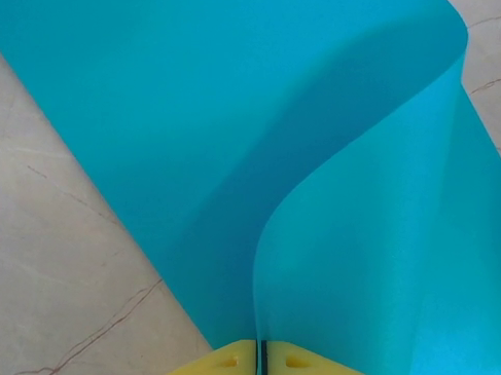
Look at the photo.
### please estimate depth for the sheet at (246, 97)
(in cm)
I'd estimate 9.8 centimetres.

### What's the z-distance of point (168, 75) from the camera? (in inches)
About 3.7 inches from the camera.

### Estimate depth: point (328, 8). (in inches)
Roughly 4.1 inches.

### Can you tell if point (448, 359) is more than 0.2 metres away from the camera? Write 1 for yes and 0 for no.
0

